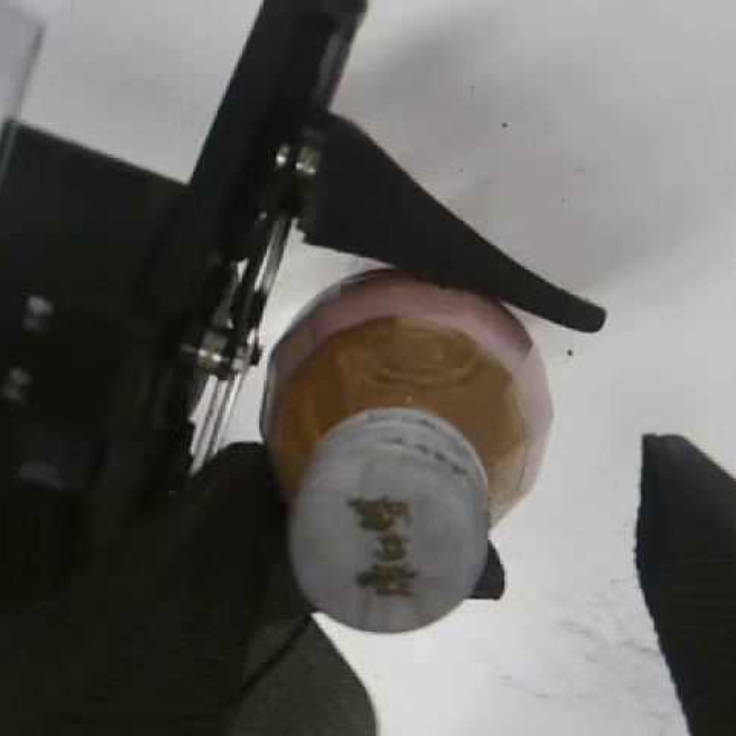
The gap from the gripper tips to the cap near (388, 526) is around 3 cm.
